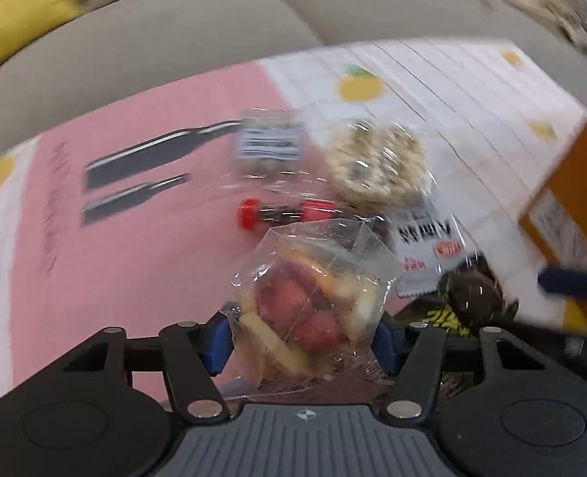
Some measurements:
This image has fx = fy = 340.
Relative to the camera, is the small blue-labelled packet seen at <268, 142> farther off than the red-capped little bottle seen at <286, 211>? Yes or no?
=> yes
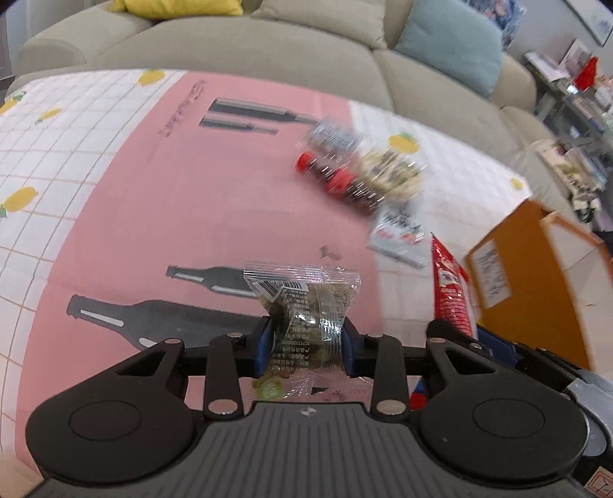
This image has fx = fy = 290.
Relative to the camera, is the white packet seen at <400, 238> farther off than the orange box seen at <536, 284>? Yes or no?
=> yes
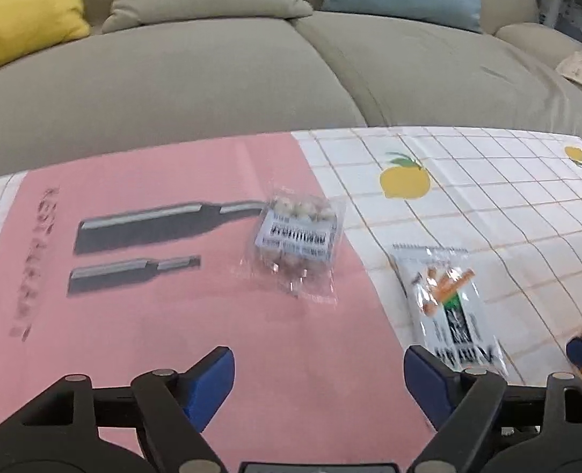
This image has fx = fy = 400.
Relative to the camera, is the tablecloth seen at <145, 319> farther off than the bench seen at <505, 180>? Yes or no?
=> no
